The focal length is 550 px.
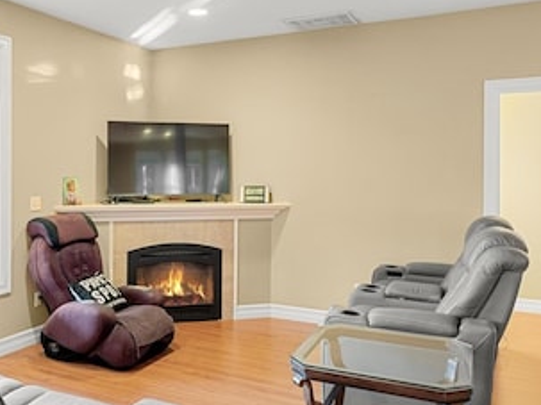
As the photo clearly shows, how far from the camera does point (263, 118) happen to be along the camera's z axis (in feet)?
18.7

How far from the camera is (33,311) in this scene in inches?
175

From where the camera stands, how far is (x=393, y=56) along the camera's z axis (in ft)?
17.3

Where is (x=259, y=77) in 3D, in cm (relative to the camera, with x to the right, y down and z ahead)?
(-13, -128, 567)

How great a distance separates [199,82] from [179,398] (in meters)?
3.49

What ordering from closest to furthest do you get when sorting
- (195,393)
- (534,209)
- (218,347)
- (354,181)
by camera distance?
(195,393) < (218,347) < (354,181) < (534,209)

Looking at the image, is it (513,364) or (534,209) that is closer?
(513,364)

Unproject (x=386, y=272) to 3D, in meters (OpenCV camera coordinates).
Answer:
(0.91, 0.56, 4.90)

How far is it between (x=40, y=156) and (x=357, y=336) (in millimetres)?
3001

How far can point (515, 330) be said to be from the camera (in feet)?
18.6

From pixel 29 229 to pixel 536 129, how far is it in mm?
5290

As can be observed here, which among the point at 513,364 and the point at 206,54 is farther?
the point at 206,54

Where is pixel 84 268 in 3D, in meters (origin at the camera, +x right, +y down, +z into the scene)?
(-1.56, 0.56, 4.46)

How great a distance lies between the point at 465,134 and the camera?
5.12 m

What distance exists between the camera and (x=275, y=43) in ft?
18.3

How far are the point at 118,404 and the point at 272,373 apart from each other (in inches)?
46.9

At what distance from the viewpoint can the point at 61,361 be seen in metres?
4.01

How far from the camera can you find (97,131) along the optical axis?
519 centimetres

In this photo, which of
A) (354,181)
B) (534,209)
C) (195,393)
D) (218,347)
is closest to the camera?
(195,393)

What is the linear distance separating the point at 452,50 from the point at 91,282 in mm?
3647

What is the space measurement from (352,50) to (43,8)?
2.85 meters

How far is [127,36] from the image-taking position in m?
5.34

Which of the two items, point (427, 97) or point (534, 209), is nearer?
point (427, 97)
